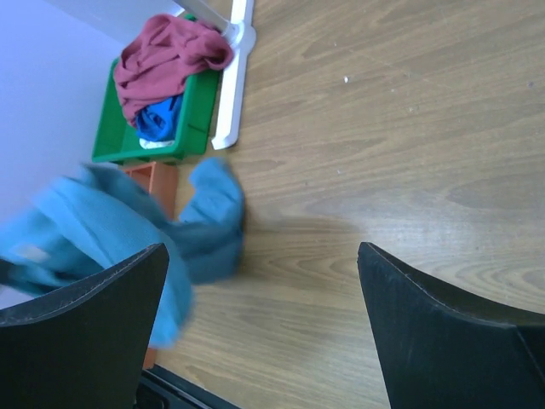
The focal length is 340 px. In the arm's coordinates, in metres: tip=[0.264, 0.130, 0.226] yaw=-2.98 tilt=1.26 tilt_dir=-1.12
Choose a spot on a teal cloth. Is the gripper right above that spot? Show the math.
Teal cloth: pixel (91, 221)
Spot straight below the gripper: (426, 275)
Offset right in the image: about -0.146 m
Offset up in the image: about 0.034 m
Image right, in the arm's axes = (cos(yaw), sin(yaw)) = (cos(-2.98), sin(-2.98)) = (-0.987, -0.161)
Image up, in the arm's axes = (-sin(yaw), cos(yaw)) = (0.161, -0.987)
Move = offset right * image right + offset up * image up = -0.146 * (-0.987, -0.161) + 0.034 * (0.161, -0.987) = (0.150, -0.010) m
New position = tip + move = (0.264, 0.130) + (0.150, -0.010) = (0.414, 0.120) m
Distance to move = sqrt(0.150^2 + (-0.010)^2) = 0.150 m
Lined up (within 0.02 m)? 0.150 >= 0.02, so no
